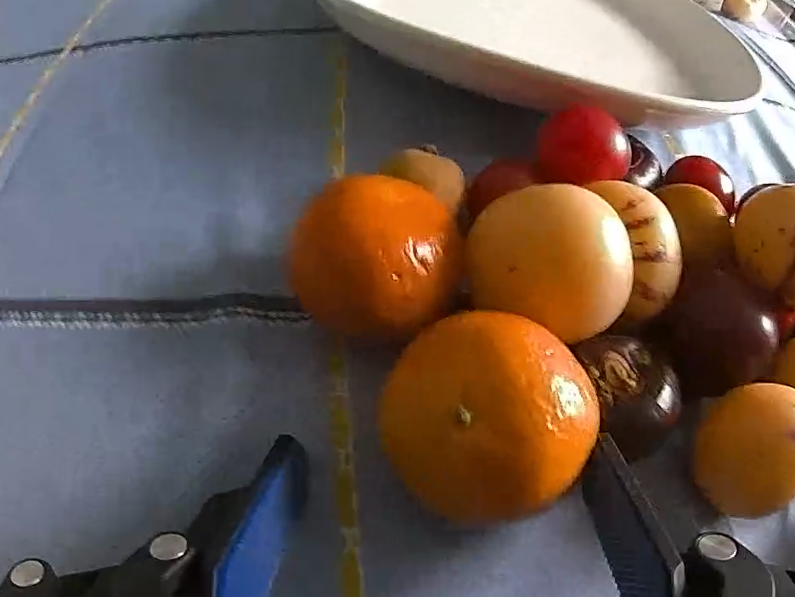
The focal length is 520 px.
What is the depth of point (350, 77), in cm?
21.5
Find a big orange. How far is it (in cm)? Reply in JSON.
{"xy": [489, 415], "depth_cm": 9.7}
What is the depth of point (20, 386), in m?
0.114
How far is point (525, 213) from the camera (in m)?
0.124
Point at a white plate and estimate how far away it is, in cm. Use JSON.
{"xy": [513, 16], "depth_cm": 27.0}
